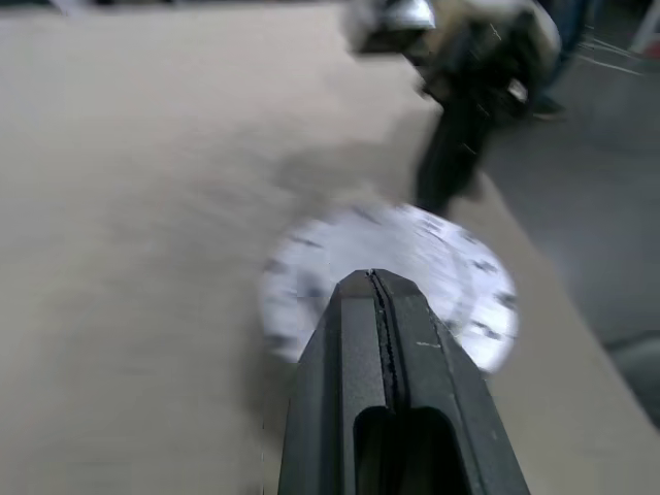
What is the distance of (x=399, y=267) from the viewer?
14.4 centimetres

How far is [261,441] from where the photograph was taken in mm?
141

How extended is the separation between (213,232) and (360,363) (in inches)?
6.54

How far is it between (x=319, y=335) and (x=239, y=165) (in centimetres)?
20.1

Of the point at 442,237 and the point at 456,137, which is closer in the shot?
the point at 442,237

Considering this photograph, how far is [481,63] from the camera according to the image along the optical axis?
194mm

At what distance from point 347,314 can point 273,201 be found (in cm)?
16.8

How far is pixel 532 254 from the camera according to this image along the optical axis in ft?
0.663

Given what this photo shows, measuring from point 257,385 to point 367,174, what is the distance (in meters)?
0.144

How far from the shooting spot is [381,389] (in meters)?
0.061

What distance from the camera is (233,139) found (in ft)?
0.905

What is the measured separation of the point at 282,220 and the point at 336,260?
0.081 meters

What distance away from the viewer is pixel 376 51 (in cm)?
22.7

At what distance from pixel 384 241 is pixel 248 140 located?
0.160 m

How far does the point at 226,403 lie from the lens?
15.0cm

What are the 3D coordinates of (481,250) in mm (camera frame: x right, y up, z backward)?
(57, 0, -153)

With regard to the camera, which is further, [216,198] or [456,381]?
[216,198]

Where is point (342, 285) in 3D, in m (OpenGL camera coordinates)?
(0.003, -0.007, -0.084)

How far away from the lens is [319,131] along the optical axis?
283 millimetres

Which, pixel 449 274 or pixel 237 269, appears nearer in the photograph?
pixel 449 274

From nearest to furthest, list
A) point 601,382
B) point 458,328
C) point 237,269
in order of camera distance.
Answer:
point 458,328 → point 601,382 → point 237,269

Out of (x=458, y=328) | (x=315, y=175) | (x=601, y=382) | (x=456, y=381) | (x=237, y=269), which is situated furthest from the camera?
(x=315, y=175)

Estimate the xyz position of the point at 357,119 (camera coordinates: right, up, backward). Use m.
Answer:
(0.020, 0.095, -0.295)
